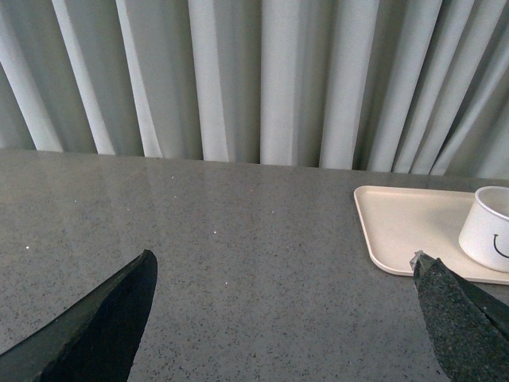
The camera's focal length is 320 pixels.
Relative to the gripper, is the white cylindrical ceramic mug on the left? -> No
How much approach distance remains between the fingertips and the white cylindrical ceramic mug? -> About 253 millimeters along the axis.
